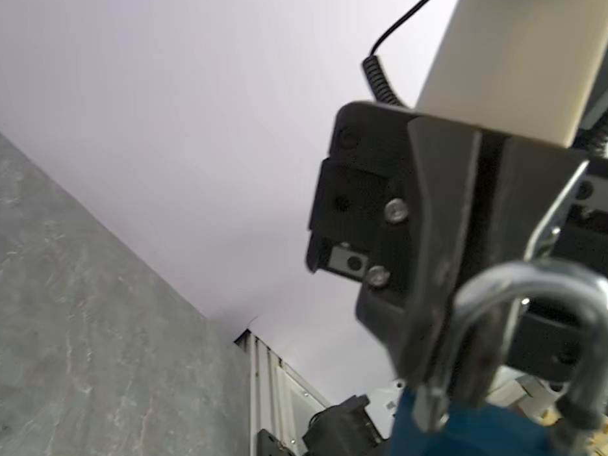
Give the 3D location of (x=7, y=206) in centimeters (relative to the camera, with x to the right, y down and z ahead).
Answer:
(-33.2, -2.2, 45.9)

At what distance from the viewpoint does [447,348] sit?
0.081m

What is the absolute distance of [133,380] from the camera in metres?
0.429

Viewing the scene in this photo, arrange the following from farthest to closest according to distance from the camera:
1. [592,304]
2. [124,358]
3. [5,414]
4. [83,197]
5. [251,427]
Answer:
[83,197] → [251,427] → [124,358] → [5,414] → [592,304]

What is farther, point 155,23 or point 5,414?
point 155,23

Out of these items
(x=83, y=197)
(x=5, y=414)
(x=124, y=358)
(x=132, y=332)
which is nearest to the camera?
(x=5, y=414)

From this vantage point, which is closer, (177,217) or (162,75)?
(162,75)

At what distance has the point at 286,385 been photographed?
2.374 feet

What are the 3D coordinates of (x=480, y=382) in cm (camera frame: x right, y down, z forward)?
(3.1, 2.6, 8.0)

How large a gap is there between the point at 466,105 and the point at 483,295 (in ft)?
0.273

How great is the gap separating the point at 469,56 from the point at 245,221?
1.899 feet

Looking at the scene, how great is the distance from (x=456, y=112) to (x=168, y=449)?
1.275 feet

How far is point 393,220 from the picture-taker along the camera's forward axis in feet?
0.480

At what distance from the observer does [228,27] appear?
0.622m

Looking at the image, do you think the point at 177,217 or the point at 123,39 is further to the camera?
the point at 177,217

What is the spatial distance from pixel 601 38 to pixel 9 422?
1.248 feet

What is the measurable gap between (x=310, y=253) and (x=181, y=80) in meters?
0.530

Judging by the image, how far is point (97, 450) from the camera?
0.335 m

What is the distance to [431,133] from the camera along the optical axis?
13.1cm

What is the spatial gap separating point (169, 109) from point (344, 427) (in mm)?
468

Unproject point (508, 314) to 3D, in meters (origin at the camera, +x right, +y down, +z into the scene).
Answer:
(0.036, 0.015, 0.081)

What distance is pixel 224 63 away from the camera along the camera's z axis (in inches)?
24.92

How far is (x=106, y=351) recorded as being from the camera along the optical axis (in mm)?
426
